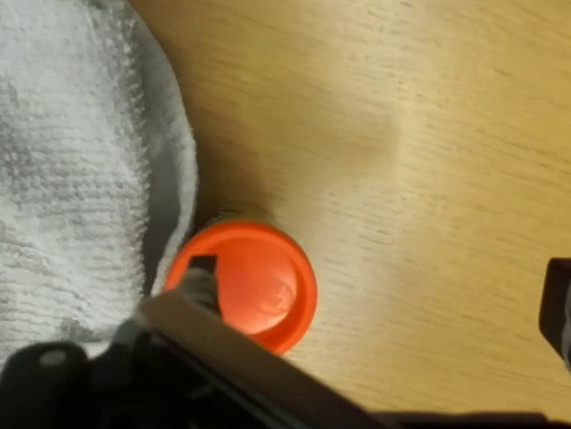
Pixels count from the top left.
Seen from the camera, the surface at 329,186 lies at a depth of 10.0in.
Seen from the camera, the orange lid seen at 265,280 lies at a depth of 8.1in.
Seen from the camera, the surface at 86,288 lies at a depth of 9.2in.
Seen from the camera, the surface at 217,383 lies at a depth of 3.6in.
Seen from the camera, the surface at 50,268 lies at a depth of 9.7in.
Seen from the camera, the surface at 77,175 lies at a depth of 8.5in.
